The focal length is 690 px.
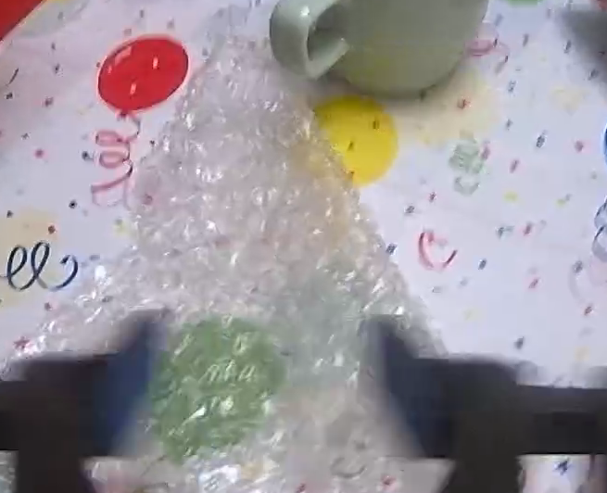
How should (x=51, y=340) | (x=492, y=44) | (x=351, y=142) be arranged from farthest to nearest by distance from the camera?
(x=492, y=44), (x=351, y=142), (x=51, y=340)

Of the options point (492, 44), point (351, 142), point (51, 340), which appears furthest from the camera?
point (492, 44)

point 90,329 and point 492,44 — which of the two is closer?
point 90,329

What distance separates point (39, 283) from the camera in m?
0.248

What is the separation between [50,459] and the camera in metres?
0.070

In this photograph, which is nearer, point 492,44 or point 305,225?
point 305,225

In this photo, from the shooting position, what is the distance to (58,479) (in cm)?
6.6

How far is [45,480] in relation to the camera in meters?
0.066

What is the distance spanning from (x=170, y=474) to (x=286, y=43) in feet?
0.502

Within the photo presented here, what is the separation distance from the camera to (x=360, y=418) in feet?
0.725

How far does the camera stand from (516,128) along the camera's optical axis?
28.5 cm

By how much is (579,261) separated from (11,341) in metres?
0.213

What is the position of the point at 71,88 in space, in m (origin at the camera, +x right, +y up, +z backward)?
(-0.106, 0.071, -0.300)

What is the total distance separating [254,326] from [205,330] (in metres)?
0.017

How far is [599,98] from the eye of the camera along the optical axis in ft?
0.963

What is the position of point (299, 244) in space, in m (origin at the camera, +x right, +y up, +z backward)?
(-0.001, 0.001, -0.256)

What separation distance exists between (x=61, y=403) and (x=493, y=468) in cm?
5.3

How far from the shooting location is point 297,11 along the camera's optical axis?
234 mm

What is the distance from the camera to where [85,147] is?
0.925 feet

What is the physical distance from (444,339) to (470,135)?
9.4cm

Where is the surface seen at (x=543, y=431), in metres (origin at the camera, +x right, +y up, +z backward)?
(0.031, -0.024, -0.083)

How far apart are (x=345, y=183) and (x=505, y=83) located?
94 mm
